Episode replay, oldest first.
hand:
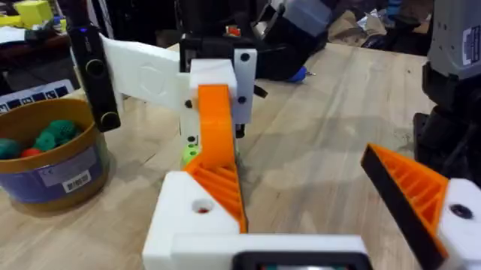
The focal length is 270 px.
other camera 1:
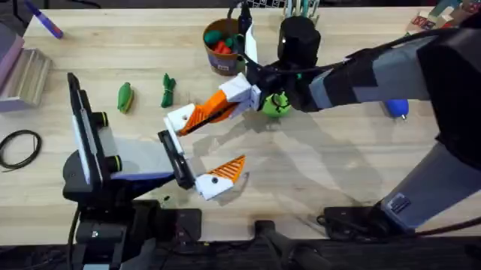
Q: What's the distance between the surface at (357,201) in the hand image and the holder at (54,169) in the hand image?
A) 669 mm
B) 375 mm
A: B)
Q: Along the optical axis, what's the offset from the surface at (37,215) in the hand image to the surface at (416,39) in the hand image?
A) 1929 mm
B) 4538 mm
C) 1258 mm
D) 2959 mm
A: C)
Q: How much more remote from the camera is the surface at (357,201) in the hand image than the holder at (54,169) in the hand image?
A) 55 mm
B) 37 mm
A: A)
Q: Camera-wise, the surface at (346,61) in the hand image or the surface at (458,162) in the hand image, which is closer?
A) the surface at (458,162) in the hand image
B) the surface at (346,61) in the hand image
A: A)
